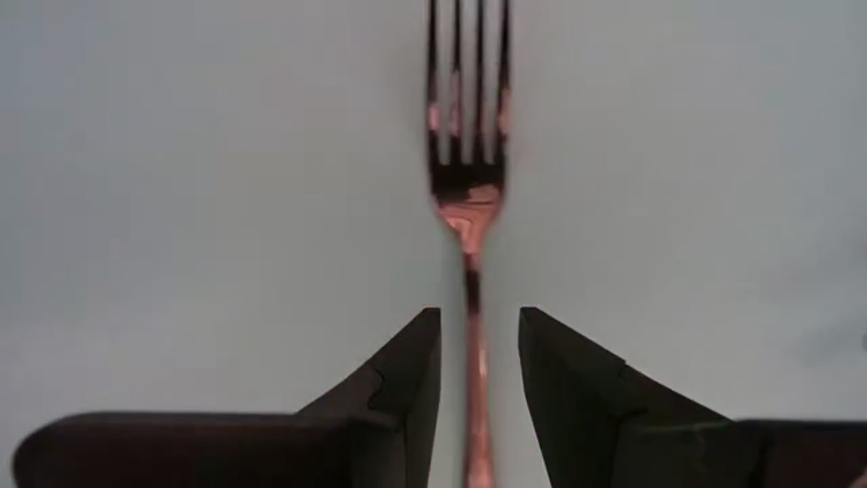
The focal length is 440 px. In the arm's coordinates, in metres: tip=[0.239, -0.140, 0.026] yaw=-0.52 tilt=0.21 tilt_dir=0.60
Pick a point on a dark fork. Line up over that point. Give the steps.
Dark fork: at (468, 180)
Where the gripper would land: (460, 293)
Offset right in the picture ≈ 0.002 m
Offset up in the picture ≈ 0.035 m
Picture right, in the arm's axes = (cos(yaw), sin(yaw)) = (cos(-0.52), sin(-0.52)) = (0.868, -0.497)
Picture up, in the arm's axes = (-sin(yaw), cos(yaw)) = (0.497, 0.868)
Move = offset right × picture right + offset up × picture up = 0.002 × (0.868, -0.497) + 0.035 × (0.497, 0.868) = (0.019, 0.029) m
New position = tip + move = (0.239, -0.140) + (0.019, 0.029) = (0.258, -0.111) m
Distance to move = √(0.019² + 0.029²) = 0.035 m
Lined up to begin with (within 0.02 m)? 0.035 ≥ 0.02, so no
